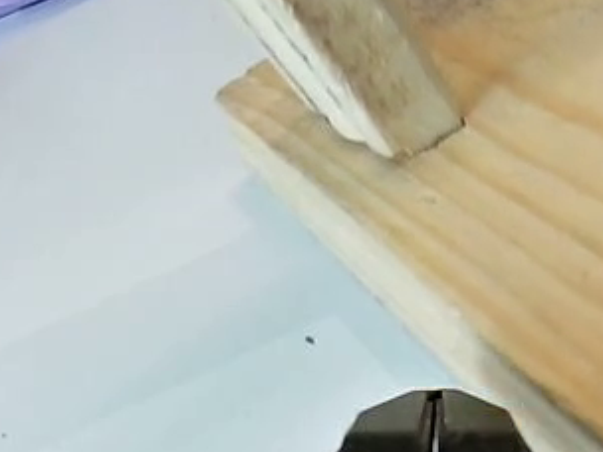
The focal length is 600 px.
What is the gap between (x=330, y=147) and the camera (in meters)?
0.149

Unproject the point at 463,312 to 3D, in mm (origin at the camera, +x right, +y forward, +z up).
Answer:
(26, 97, -14)

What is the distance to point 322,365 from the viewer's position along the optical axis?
125mm

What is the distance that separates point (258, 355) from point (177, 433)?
2.3 cm

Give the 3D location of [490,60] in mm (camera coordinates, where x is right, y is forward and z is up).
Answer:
(43, 143, 37)

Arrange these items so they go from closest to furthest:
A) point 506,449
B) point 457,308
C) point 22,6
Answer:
point 506,449
point 457,308
point 22,6

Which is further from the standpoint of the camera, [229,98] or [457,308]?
[229,98]

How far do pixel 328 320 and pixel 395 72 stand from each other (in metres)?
0.053

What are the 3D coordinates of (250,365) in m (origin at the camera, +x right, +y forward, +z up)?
(-0.011, 0.133, -0.030)

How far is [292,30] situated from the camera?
5.04 inches

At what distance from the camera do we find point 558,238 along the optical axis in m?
0.100

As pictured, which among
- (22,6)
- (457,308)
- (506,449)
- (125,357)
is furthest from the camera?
(22,6)

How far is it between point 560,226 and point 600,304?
19mm

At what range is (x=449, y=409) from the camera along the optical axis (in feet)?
0.284

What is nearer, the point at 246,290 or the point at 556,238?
the point at 556,238

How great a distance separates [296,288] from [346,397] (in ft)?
0.117

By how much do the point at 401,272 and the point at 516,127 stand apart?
0.040 meters

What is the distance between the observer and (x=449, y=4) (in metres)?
0.171

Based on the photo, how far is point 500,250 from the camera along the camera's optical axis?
4.05 inches

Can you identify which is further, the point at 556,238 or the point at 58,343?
the point at 58,343

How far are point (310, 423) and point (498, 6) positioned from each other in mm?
114

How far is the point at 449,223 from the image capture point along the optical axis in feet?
0.369

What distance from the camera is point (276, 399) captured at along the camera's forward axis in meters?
0.123
